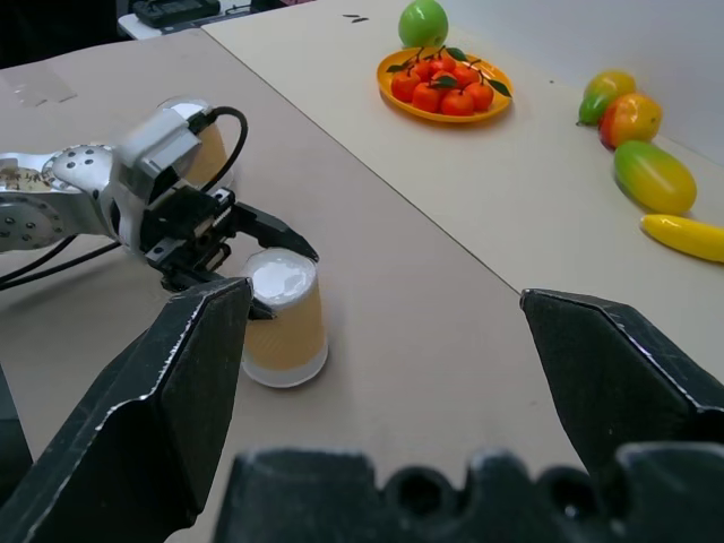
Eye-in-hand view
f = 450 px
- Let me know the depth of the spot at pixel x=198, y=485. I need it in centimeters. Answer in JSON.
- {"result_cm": 7}
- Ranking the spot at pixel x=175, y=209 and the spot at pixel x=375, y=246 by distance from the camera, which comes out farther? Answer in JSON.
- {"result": "spot at pixel x=375, y=246"}
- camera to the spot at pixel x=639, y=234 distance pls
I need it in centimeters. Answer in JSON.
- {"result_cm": 48}
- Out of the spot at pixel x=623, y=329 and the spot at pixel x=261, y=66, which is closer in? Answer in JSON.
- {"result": "spot at pixel x=623, y=329"}
